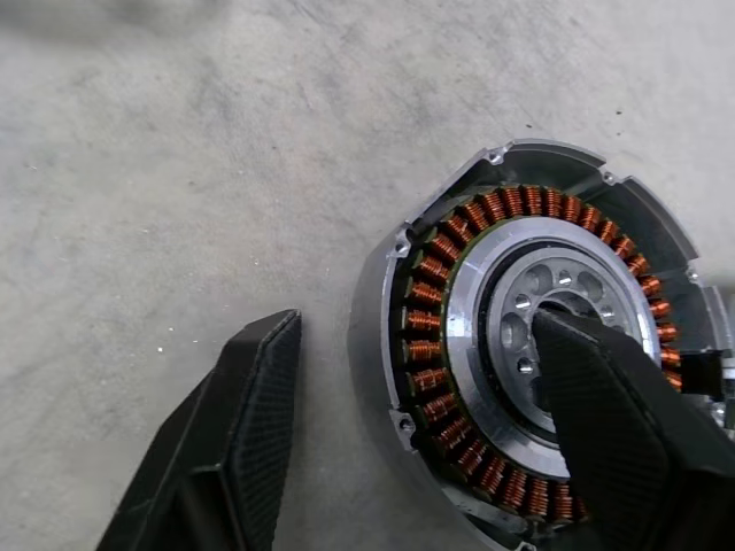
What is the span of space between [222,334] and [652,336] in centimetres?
10.4

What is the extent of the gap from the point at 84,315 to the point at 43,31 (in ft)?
0.212

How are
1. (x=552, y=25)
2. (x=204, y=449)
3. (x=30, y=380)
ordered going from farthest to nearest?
1. (x=552, y=25)
2. (x=30, y=380)
3. (x=204, y=449)

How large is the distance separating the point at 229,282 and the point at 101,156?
0.126 ft

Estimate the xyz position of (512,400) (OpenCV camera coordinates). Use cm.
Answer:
(3.2, 2.6, 9.6)

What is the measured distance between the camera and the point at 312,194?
11.4 cm

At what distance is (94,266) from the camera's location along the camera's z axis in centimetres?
9.3

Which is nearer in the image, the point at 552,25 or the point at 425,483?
the point at 425,483

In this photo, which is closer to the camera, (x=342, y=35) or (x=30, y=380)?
(x=30, y=380)

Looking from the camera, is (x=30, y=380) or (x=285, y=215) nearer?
(x=30, y=380)

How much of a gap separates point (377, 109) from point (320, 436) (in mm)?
87

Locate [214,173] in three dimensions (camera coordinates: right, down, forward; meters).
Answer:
(-0.034, -0.024, 0.105)

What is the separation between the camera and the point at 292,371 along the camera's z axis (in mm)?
89

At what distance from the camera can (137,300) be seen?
0.095 m

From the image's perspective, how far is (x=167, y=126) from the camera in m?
0.103

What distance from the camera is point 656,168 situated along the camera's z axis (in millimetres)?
163

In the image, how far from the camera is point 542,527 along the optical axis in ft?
0.309

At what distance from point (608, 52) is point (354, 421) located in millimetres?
166

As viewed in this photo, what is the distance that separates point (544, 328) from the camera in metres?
0.094

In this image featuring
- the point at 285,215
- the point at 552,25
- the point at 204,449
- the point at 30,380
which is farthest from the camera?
the point at 552,25

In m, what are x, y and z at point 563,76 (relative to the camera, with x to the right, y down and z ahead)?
(0.071, -0.070, 0.157)

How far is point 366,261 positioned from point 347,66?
0.056 m

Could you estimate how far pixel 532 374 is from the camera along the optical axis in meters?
0.100
